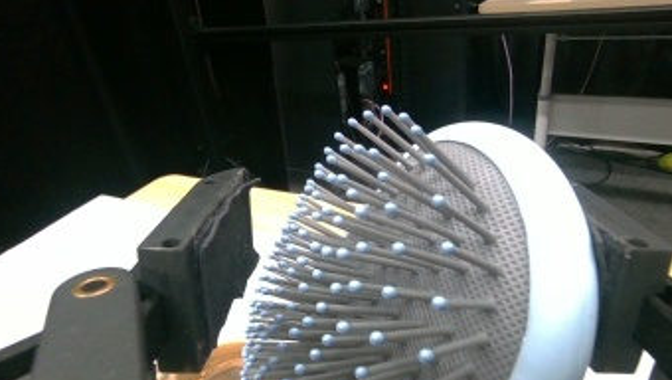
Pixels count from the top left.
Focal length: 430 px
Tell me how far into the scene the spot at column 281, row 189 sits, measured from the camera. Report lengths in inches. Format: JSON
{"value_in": 60}
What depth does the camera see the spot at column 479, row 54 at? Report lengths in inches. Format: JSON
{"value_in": 58}
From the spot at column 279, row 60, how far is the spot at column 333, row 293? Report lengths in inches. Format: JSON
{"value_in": 53}
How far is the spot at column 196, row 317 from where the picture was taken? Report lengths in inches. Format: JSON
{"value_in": 3}
